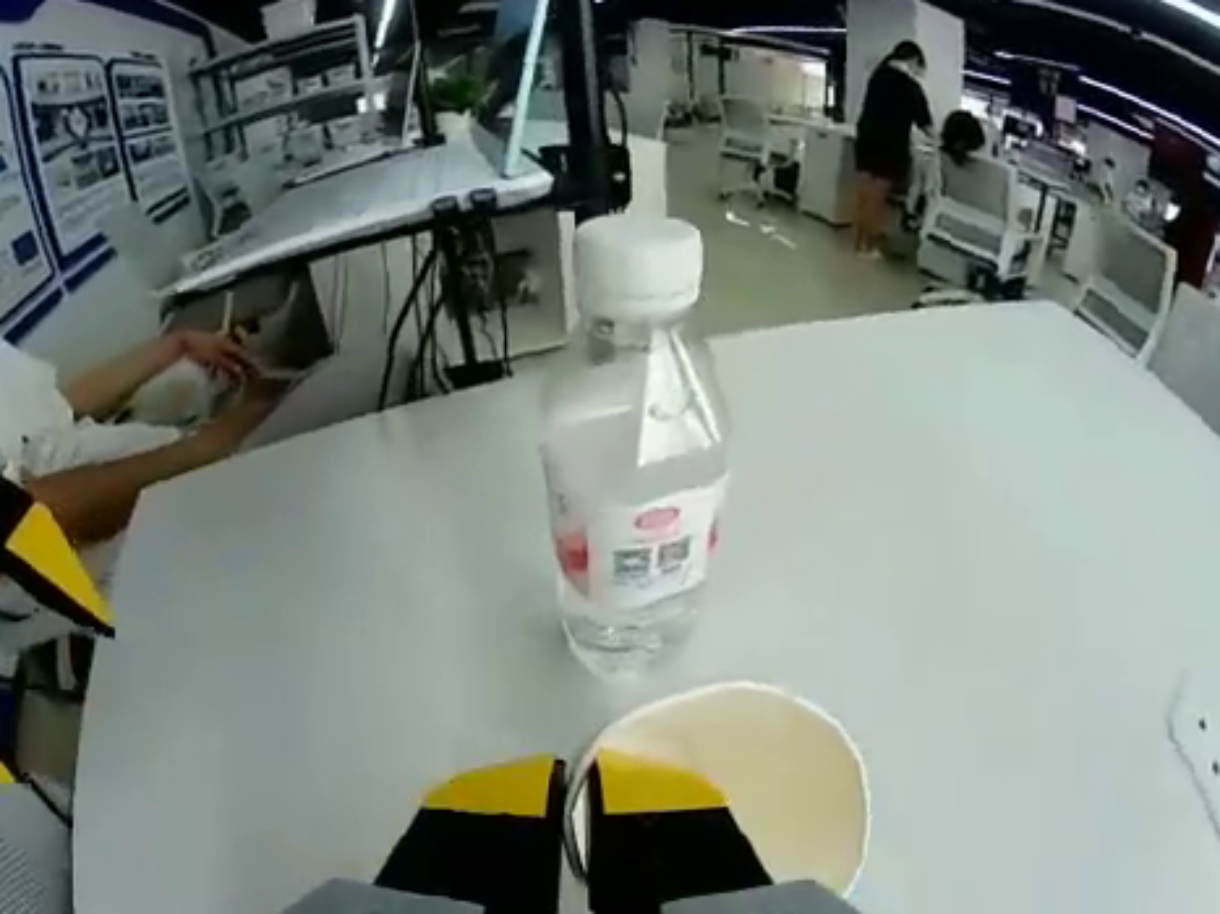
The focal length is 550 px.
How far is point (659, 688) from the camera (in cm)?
22.0
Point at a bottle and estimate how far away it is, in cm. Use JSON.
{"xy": [633, 463], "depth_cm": 13.9}
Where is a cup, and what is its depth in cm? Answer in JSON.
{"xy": [743, 771], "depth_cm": 10.7}
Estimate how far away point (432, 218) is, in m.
0.299
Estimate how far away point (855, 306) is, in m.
2.239
